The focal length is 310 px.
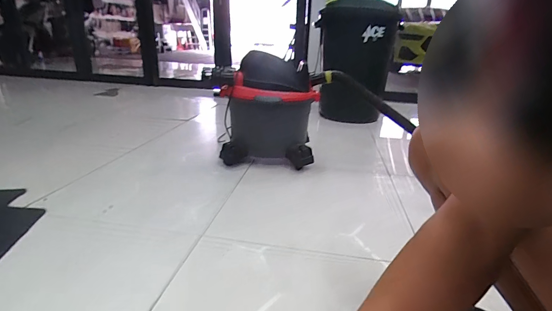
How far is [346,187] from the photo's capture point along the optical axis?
1.29 meters

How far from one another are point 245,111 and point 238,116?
1.98 inches

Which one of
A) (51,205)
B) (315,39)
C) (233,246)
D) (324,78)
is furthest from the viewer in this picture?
(315,39)

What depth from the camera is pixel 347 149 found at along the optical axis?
1.86 metres

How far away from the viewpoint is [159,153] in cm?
147.5

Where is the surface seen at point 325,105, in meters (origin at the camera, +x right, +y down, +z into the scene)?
(0.266, -0.268, 1.649)

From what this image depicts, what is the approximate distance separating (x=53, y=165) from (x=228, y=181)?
1.02 m

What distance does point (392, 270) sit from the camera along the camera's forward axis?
1.159 ft

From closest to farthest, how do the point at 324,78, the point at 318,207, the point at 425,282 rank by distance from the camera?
the point at 425,282 < the point at 318,207 < the point at 324,78

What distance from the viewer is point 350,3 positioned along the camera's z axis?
1994 mm

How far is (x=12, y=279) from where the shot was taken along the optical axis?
0.74m

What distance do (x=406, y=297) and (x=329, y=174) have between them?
1016mm

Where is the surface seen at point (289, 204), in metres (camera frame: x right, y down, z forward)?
(0.053, 0.192, 1.204)

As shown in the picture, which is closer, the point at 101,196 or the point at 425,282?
the point at 425,282

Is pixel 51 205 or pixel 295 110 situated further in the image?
pixel 295 110

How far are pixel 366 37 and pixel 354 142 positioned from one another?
26.79 inches

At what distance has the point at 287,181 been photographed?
1.25 m

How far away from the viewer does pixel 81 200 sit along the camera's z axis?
1.00 meters

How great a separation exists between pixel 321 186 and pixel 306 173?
0.09m

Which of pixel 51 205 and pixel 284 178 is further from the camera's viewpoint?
pixel 284 178

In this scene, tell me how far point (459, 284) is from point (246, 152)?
1.07 metres

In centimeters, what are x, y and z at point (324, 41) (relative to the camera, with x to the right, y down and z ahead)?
(33.2, -77.1, 209.7)

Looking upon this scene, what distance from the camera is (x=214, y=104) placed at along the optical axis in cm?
277.2
